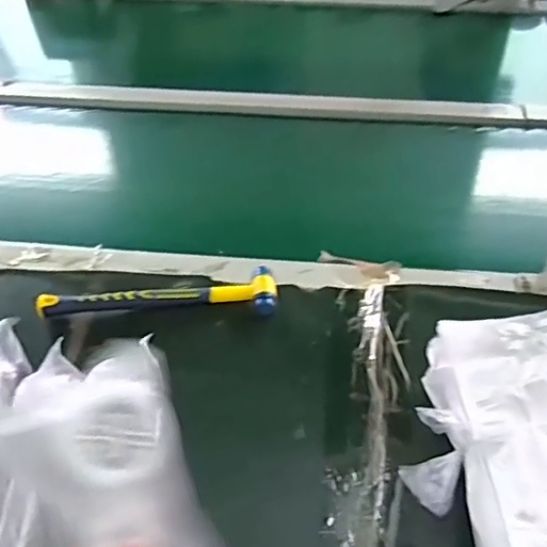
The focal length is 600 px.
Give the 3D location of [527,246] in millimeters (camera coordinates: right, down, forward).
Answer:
(376, -36, 889)

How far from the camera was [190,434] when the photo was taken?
0.564m

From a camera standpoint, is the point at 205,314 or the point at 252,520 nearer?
the point at 252,520

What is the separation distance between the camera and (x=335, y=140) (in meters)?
1.049

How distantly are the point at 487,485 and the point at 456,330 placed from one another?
14.2 centimetres

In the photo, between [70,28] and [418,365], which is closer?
[418,365]

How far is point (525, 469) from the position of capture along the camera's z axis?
44.1 cm

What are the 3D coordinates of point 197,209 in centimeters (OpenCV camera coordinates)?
(-13.1, -10.7, 108.2)

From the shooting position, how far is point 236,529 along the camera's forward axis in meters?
0.540

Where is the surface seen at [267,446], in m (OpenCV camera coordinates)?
(-0.005, 0.161, 0.545)

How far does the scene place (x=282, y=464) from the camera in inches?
21.18

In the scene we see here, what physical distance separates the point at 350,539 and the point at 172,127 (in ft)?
2.711

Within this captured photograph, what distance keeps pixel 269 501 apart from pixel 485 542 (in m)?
0.200

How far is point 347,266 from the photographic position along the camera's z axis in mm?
678

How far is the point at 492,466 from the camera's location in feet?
1.474

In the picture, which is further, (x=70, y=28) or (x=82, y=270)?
(x=70, y=28)

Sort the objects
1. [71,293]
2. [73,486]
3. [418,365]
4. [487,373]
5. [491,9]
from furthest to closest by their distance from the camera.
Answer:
[491,9]
[71,293]
[418,365]
[487,373]
[73,486]

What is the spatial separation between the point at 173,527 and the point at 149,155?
2.845ft

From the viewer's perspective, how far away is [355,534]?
469 millimetres

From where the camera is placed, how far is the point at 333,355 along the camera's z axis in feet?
1.951

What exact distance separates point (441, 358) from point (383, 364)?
7.3 cm

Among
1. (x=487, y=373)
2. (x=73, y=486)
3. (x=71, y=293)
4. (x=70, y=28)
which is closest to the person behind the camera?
(x=73, y=486)

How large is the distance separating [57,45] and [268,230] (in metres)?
0.592
